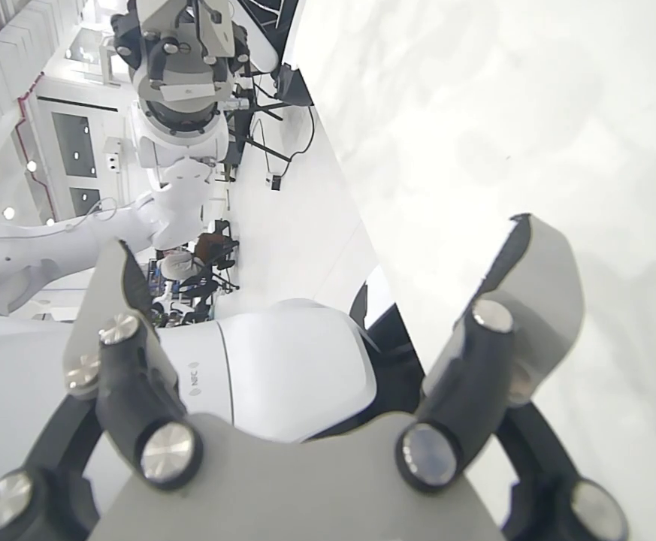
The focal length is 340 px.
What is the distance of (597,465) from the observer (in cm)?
15.7

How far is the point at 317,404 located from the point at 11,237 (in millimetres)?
488

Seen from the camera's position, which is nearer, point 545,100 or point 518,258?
point 518,258

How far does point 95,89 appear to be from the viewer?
13.121ft

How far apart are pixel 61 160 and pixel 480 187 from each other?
5.512 meters

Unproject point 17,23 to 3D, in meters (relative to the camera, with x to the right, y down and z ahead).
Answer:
(-3.512, -2.795, 3.366)

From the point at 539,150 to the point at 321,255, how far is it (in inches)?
66.42

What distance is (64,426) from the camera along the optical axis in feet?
0.269

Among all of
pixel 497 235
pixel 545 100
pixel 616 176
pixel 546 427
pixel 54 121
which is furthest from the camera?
pixel 54 121

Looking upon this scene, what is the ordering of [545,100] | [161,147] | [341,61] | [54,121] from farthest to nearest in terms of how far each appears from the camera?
1. [54,121]
2. [341,61]
3. [161,147]
4. [545,100]

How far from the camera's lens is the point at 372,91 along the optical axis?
315 mm

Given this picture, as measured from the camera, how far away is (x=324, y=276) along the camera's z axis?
1821 mm

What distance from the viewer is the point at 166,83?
219 mm

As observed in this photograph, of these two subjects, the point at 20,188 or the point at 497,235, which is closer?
the point at 497,235

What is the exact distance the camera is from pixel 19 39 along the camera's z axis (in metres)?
3.389

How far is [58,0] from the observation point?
12.062 ft

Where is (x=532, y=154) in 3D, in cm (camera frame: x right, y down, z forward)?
(11.0, -6.3, 17.1)

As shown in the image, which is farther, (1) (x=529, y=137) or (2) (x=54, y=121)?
(2) (x=54, y=121)

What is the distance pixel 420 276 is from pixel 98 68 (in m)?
5.527

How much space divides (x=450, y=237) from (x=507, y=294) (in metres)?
0.154

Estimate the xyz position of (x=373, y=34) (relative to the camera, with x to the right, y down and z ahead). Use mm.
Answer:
(47, -240, 304)

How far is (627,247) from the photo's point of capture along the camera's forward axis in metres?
0.138

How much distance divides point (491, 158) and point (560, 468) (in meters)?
0.167
